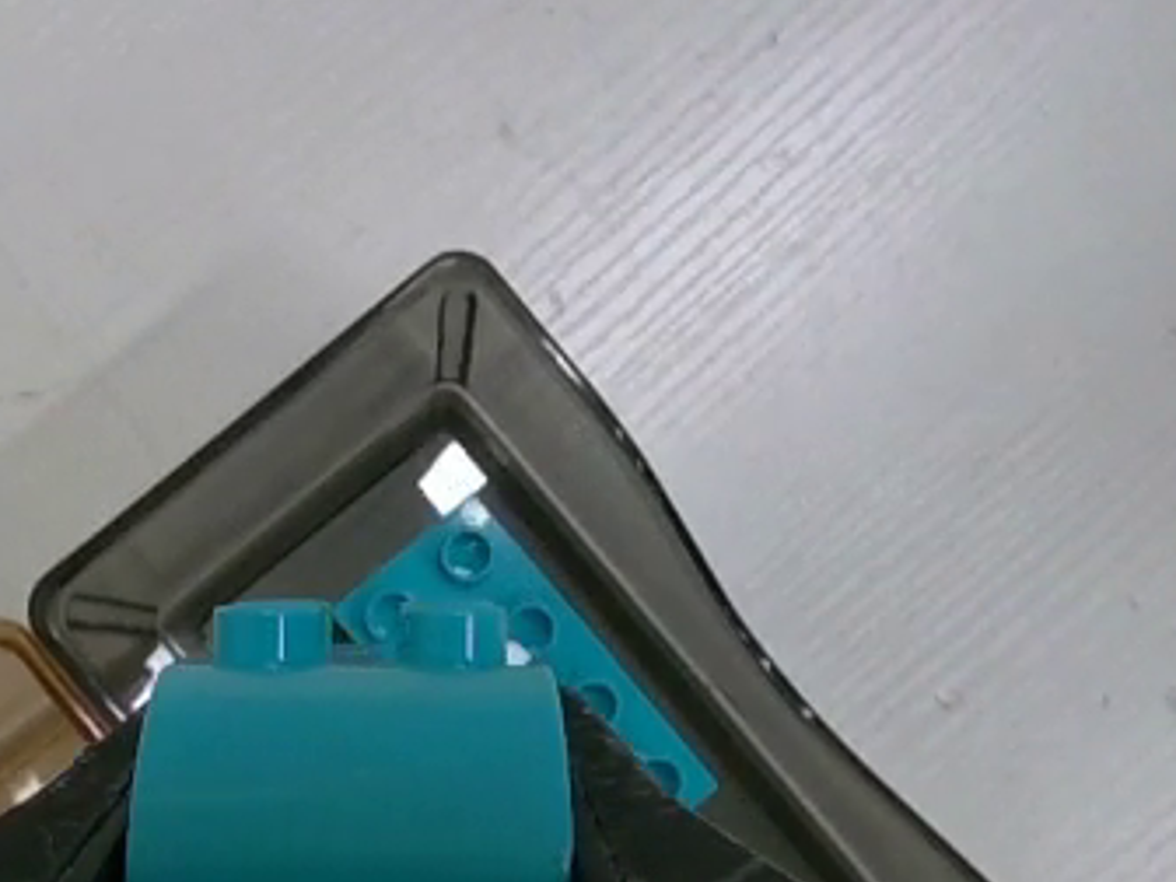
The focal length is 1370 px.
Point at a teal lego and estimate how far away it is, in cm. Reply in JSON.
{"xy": [351, 817], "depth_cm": 10.0}
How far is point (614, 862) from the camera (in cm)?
9.4
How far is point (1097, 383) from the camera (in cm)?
25.0
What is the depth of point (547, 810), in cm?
10.2
